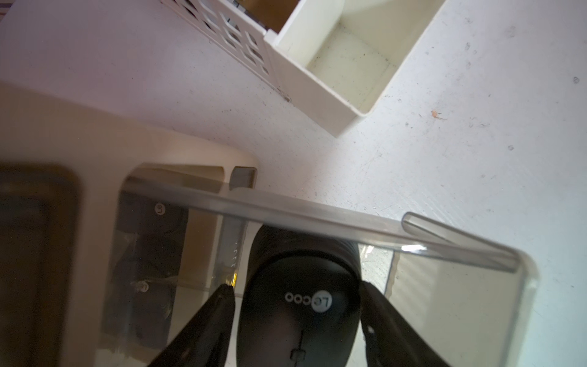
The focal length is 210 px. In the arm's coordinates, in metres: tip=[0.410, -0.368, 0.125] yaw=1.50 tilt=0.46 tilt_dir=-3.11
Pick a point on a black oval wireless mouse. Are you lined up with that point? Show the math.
Black oval wireless mouse: pixel (302, 317)
Where the gripper would land: (294, 296)
Error right in the image: about 0.004 m
Error up in the image: about -0.003 m
Image right, in the arm's axes = (cos(yaw), sin(yaw)) = (cos(1.50), sin(1.50)) = (0.071, 0.997)
Image up, in the arm's axes = (-sin(yaw), cos(yaw)) = (-0.997, 0.071)
Move = error right * image right + error up * image up = 0.004 * (0.071, 0.997) + (-0.003) * (-0.997, 0.071) = (0.003, 0.004) m
New position = tip + move = (0.410, -0.368) + (0.003, 0.004) = (0.413, -0.364) m
Distance to move = sqrt(0.003^2 + 0.004^2) = 0.005 m
Lined up (within 0.02 m)? 0.005 < 0.02, so yes
